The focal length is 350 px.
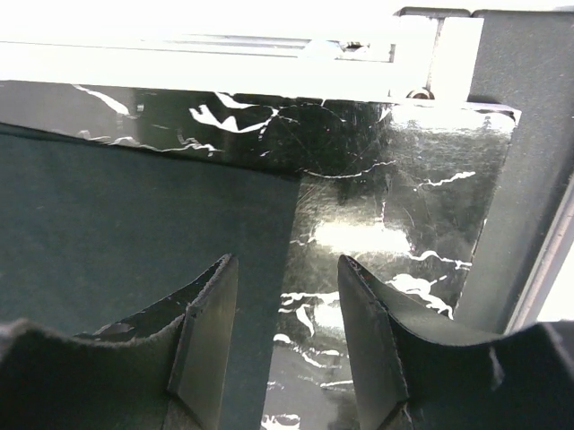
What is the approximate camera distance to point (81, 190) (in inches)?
7.26

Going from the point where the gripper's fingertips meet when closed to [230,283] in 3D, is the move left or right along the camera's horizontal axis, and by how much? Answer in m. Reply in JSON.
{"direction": "left", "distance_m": 0.021}

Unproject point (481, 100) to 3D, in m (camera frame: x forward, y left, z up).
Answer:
(0.160, -0.087, 0.054)

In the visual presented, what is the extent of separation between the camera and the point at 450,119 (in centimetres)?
14.7

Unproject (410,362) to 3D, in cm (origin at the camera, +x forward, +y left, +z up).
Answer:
(6.3, -2.1, -2.6)

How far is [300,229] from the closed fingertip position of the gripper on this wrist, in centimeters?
3.4

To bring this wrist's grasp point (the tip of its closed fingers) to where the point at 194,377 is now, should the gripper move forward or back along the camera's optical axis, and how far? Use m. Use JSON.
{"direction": "back", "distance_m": 0.064}

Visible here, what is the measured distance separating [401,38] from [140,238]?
0.17 metres

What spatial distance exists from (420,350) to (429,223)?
123 millimetres

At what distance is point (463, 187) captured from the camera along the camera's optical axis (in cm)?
16.0

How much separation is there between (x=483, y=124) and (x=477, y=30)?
0.132 ft

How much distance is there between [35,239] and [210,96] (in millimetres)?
140

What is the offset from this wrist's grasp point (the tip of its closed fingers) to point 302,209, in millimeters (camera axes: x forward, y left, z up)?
(25, -8, 24)

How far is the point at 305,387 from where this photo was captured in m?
0.23

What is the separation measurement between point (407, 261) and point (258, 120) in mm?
102

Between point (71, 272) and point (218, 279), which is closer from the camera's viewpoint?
point (218, 279)

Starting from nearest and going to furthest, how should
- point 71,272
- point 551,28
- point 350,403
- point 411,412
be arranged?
point 411,412 < point 551,28 < point 71,272 < point 350,403

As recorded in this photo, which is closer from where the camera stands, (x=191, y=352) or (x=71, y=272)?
(x=191, y=352)

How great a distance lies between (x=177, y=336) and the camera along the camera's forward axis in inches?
2.89

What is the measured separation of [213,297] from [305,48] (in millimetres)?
114

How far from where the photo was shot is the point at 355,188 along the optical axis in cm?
16.7

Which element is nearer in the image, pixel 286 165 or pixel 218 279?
pixel 218 279

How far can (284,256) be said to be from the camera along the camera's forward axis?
0.19 meters

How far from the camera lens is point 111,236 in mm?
196

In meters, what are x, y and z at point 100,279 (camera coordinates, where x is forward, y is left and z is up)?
(0.210, 0.115, -0.036)

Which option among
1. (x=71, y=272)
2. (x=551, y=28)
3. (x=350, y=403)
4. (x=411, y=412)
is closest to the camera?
(x=411, y=412)

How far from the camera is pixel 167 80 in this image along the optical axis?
0.16m
